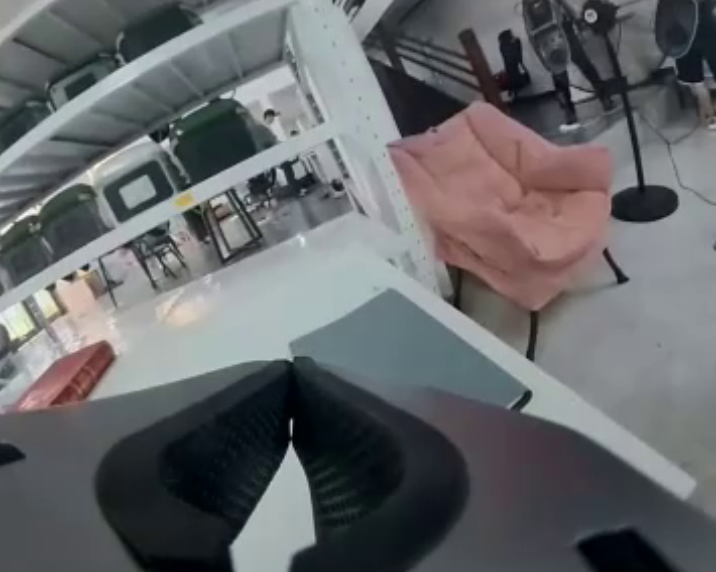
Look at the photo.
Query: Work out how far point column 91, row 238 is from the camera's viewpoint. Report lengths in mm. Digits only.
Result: 876
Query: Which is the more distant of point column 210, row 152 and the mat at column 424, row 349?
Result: point column 210, row 152
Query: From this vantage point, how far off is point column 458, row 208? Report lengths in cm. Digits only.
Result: 112.0
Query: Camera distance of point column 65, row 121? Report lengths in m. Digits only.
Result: 0.582
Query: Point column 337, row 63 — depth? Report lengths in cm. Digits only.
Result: 76.2
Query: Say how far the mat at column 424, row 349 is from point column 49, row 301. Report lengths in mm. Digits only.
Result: 6346
